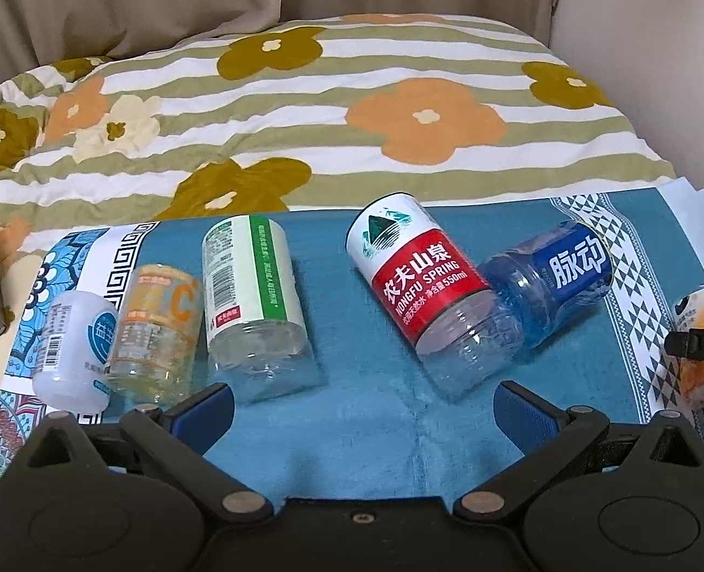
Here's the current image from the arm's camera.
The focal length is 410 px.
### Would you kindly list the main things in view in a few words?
Plastic bottles, teal cloth, floral striped quilt, black gripper

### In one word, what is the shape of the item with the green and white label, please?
Cylindrical

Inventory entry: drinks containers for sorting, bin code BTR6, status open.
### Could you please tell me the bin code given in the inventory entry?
Bin code BTR6

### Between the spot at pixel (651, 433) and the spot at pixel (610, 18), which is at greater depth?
spot at pixel (610, 18)

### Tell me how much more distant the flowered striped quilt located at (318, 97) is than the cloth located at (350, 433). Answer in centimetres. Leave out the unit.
52

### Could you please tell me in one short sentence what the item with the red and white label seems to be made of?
It seems to be made of clear plastic.

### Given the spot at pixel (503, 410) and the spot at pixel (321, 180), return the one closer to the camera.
spot at pixel (503, 410)

